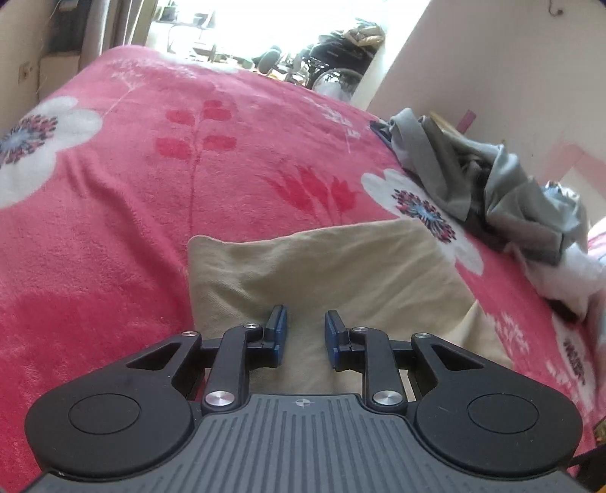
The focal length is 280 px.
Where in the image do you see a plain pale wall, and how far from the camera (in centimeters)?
(503, 57), 117.3 centimeters

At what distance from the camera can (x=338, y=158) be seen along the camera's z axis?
0.419 meters

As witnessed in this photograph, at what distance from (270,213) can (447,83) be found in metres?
1.822

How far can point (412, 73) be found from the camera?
144.5cm

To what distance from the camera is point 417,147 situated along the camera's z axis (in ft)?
1.704

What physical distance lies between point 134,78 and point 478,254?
0.656m

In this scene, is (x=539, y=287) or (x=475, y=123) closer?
(x=539, y=287)

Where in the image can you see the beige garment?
[333, 265]

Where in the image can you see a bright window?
(242, 22)

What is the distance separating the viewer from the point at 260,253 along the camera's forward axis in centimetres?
16.9

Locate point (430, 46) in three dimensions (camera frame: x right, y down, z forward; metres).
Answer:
(0.782, -1.261, 1.299)

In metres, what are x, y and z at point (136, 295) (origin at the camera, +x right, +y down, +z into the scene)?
(-0.102, 0.028, 0.149)

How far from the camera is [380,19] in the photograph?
155.4 cm

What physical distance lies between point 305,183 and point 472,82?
1.806 meters

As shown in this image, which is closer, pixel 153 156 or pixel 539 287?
pixel 153 156

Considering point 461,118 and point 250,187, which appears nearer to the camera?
point 250,187

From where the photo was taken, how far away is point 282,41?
6.519ft

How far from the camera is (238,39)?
2.063m

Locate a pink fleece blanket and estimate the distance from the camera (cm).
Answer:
(125, 182), 20.2 cm

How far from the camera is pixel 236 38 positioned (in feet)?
6.662

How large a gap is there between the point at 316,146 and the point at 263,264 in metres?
0.307

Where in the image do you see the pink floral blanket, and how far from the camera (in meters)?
(113, 212), 0.179 meters
